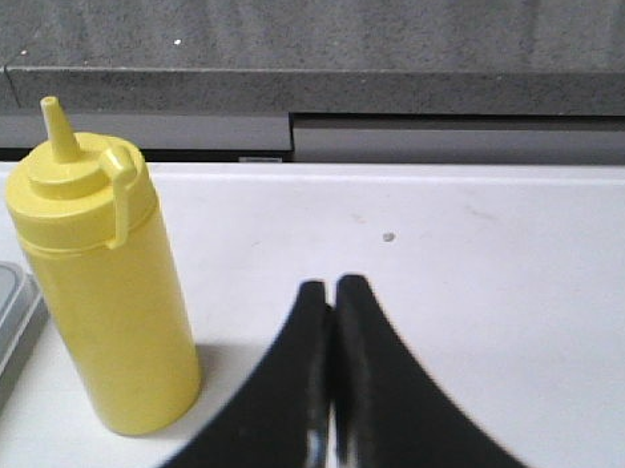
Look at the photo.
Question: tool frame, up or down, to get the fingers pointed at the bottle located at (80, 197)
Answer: down

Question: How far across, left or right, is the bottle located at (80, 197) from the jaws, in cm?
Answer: left by 11.0 cm

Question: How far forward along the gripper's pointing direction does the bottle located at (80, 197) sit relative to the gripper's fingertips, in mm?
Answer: about 154 mm

